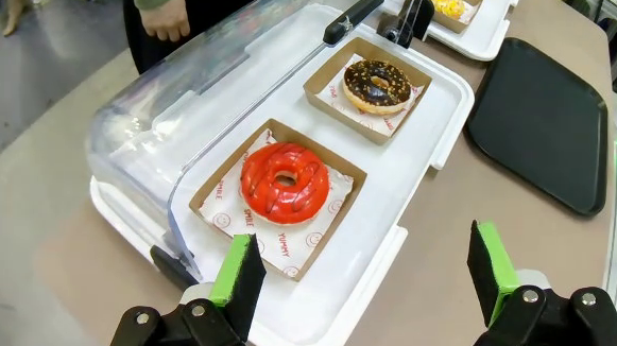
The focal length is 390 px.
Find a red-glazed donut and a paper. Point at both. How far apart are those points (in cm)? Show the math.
Red-glazed donut: at (285, 205), depth ≈ 37.3 cm
Paper: at (287, 247), depth ≈ 37.6 cm
Difference across the image ≈ 4.6 cm
Depth difference = 37.6 - 37.3 = 0.3 cm
Distance = √(difference across the image² + depth difference²) = √(4.6² + 0.3²) = 4.6 cm
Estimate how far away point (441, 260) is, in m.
0.406
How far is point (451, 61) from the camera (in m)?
0.637
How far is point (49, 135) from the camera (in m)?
1.290
